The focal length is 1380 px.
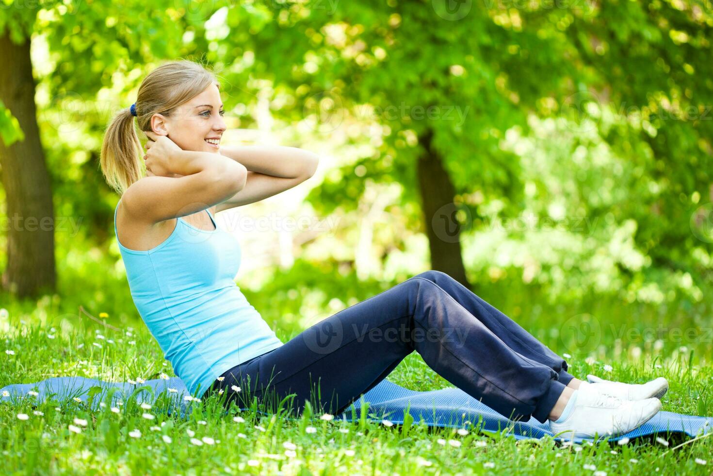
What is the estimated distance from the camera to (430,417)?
5402 mm

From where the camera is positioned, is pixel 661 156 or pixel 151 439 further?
pixel 661 156

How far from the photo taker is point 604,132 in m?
15.8

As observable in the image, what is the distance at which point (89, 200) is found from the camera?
26312 mm

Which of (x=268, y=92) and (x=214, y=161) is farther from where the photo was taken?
(x=268, y=92)

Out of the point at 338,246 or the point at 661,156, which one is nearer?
the point at 661,156

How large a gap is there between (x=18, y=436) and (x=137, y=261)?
105 cm

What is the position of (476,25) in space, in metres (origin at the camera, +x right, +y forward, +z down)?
(1.08, 12.46, -1.91)

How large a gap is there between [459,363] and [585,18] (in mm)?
9433

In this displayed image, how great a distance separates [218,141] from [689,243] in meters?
11.3

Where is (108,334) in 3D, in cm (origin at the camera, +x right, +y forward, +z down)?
(-152, 847, 59)

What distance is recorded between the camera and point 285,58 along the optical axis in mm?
12398

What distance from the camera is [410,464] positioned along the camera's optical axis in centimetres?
440

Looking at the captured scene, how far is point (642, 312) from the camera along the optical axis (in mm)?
15625

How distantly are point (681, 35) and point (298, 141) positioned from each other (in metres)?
10.9

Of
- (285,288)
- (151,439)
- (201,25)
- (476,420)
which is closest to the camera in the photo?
(151,439)

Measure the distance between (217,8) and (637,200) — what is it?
9.52 m

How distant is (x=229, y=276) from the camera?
5719 millimetres

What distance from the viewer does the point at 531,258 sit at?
22.0 m

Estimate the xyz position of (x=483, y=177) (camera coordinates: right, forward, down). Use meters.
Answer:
(1.34, 14.51, -0.64)

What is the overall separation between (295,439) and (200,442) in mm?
494

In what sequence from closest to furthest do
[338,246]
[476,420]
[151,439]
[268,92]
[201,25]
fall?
1. [151,439]
2. [476,420]
3. [201,25]
4. [268,92]
5. [338,246]

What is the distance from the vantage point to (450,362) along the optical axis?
4.95 meters
